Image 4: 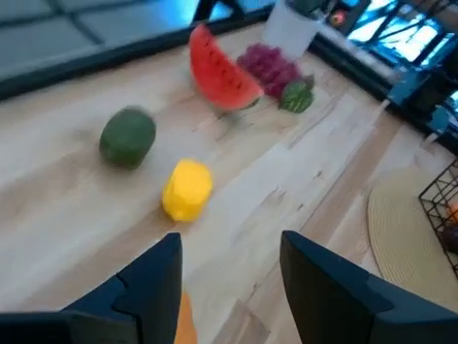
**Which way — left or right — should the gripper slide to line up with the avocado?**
Left

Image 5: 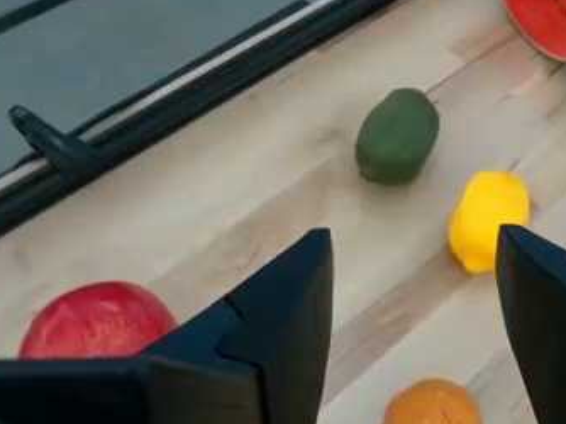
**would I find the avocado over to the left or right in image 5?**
Right

